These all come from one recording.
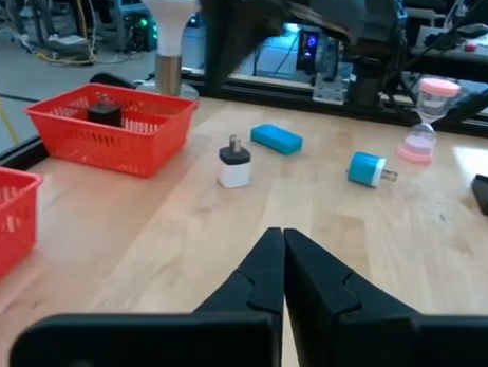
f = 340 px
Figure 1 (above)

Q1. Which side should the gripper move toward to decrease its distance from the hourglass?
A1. right

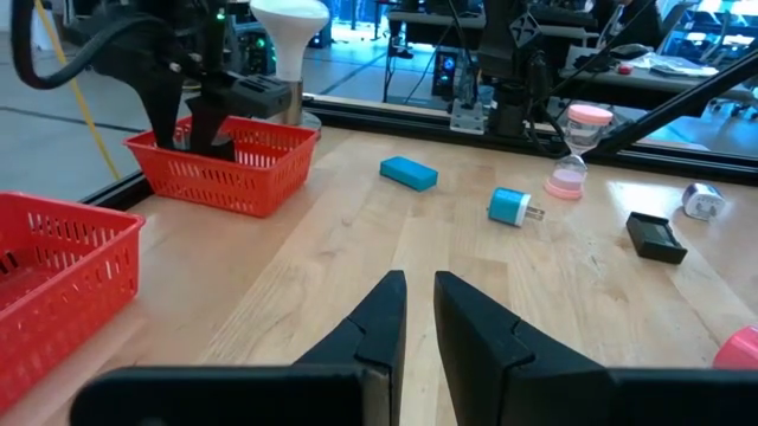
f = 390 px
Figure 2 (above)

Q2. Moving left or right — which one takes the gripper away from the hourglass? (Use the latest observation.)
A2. left

